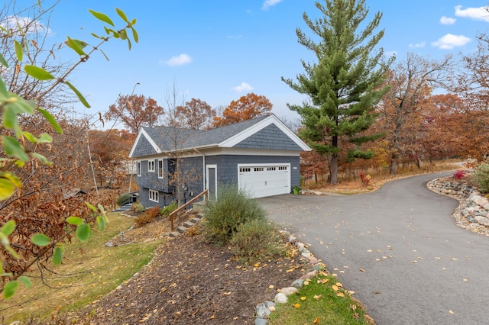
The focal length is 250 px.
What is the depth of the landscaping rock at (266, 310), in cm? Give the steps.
Endpoints: (255, 309), (274, 309)
True size ≈ 27.1 cm
Apparent size = 274 - 255 = 19 px
Distance = focal length * true size / apparent size = 250 * 27.1 / 19 = 356.6 cm
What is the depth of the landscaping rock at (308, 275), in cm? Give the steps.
Endpoints: (301, 279), (317, 270)
True size ≈ 32.7 cm
Apparent size = sqrt((317 - 301)^2 + (279 - 270)^2) = 18 px
Distance = focal length * true size / apparent size = 250 * 32.7 / 18 = 454.2 cm
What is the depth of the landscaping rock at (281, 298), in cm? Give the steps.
Endpoints: (273, 298), (288, 298)
True size ≈ 21.6 cm
Apparent size = 288 - 273 = 15 px
Distance = focal length * true size / apparent size = 250 * 21.6 / 15 = 360.0 cm
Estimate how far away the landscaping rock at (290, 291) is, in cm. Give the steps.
Endpoints: (281, 292), (297, 289)
True size ≈ 27.0 cm
Apparent size = sqrt((297 - 281)^2 + (292 - 289)^2) = 16 px
Distance = focal length * true size / apparent size = 250 * 27.0 / 16 = 421.9 cm
